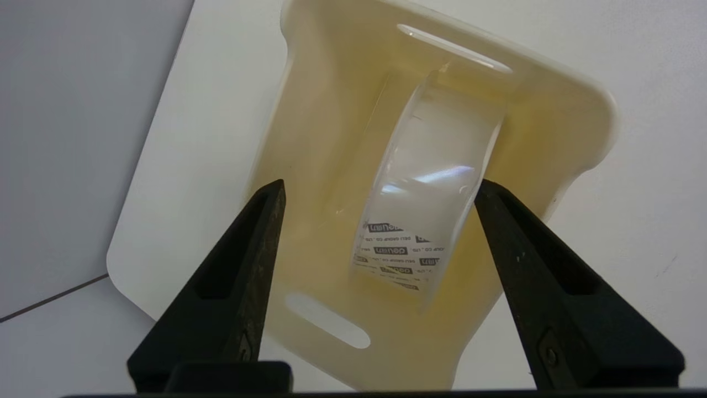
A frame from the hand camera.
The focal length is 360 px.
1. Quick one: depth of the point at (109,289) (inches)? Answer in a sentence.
The point at (109,289) lies at roughly 13.3 in from the camera.
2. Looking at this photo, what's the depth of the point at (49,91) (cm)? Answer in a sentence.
From the lens, the point at (49,91) is about 21.1 cm away.
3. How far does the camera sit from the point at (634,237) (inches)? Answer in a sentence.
The point at (634,237) lies at roughly 8.0 in from the camera.
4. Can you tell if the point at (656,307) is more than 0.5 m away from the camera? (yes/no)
No.
